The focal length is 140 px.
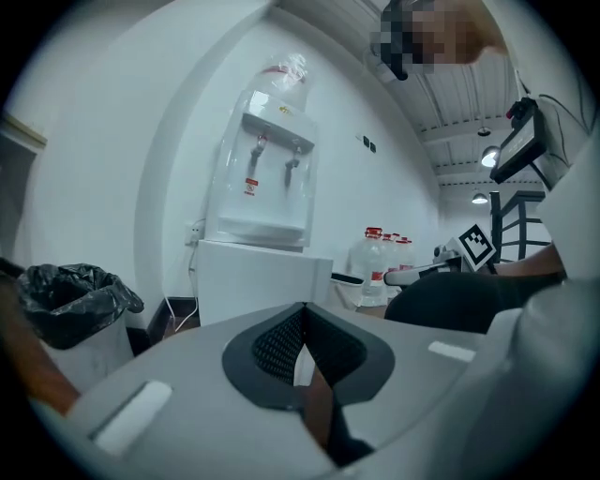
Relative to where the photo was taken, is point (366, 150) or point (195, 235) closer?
point (195, 235)

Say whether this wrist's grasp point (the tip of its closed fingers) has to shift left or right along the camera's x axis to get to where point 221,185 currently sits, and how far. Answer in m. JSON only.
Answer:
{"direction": "left", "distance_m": 0.198}

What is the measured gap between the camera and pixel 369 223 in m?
1.137

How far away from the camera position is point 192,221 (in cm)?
51.6

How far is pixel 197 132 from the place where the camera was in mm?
463

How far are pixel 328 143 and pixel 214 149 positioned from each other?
73.2cm

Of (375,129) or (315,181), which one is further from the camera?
(375,129)

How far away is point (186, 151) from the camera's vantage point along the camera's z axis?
17.95 inches

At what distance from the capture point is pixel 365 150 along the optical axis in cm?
109.0

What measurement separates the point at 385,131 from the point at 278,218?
188.0 centimetres

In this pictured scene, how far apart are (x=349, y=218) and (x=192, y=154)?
39.61 inches

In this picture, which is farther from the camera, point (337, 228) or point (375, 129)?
point (375, 129)

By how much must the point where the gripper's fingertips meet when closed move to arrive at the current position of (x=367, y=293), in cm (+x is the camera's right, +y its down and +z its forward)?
(43.4, 31.0, 73.1)

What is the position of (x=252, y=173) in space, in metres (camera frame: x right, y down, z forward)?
(-0.131, -0.177, 0.356)

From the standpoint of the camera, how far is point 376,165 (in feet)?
3.881

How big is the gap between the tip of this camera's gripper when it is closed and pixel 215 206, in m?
0.306

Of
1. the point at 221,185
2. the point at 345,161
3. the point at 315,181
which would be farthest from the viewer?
the point at 345,161

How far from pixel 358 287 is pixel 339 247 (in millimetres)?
316

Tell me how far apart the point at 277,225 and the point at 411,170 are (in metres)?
2.405

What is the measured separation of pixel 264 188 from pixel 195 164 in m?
0.415

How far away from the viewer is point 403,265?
1.110m

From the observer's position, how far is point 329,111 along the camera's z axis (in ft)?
2.842

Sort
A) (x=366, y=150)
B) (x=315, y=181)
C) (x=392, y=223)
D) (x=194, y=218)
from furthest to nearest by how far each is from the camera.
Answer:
(x=392, y=223) > (x=366, y=150) > (x=194, y=218) > (x=315, y=181)

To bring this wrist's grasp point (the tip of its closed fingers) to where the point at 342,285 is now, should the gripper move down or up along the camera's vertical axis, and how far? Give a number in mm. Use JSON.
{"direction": "down", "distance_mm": 210}

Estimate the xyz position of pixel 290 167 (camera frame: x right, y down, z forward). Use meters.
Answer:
(-0.032, -0.222, 0.411)

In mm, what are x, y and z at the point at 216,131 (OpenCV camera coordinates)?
(-393, -499, 507)

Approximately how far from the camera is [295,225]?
431 millimetres
